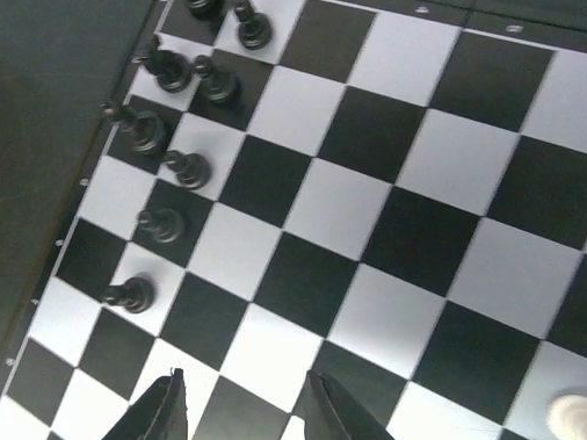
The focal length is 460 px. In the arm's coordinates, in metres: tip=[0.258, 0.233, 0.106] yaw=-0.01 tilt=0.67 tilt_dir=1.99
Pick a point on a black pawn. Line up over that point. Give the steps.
Black pawn: at (255, 29)
Spot straight below the gripper: (311, 358)
Gap right in the image ≈ -0.017 m
Gap up in the image ≈ 0.132 m
Image right, in the arm's axes = (cos(yaw), sin(yaw)) = (cos(-0.01), sin(-0.01)) = (1.000, -0.010)
Image up, in the arm's axes = (-sin(yaw), cos(yaw)) = (0.010, 1.000)
Move = gap right * image right + gap up * image up = -0.017 * (1.000, -0.010) + 0.132 * (0.010, 1.000) = (-0.016, 0.132) m
Goal = tip + move = (0.258, 0.233) + (-0.016, 0.132) = (0.242, 0.365) m
Distance to move = sqrt((-0.016)^2 + 0.132^2) = 0.133 m
Already lined up (within 0.02 m)? 0.133 >= 0.02, so no
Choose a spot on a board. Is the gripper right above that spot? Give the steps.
Board: at (397, 221)
Spot straight below the gripper: (311, 358)
Gap right in the image ≈ 0.033 m
Gap up in the image ≈ 0.050 m
Image right, in the arm's axes = (cos(yaw), sin(yaw)) = (cos(-0.01), sin(-0.01)) = (1.000, -0.010)
Image up, in the arm's axes = (-sin(yaw), cos(yaw)) = (0.010, 1.000)
Move = gap right * image right + gap up * image up = 0.033 * (1.000, -0.010) + 0.050 * (0.010, 1.000) = (0.034, 0.050) m
Goal = tip + move = (0.258, 0.233) + (0.034, 0.050) = (0.292, 0.283) m
Distance to move = sqrt(0.034^2 + 0.050^2) = 0.060 m
Lined up (within 0.02 m)? 0.060 >= 0.02, so no
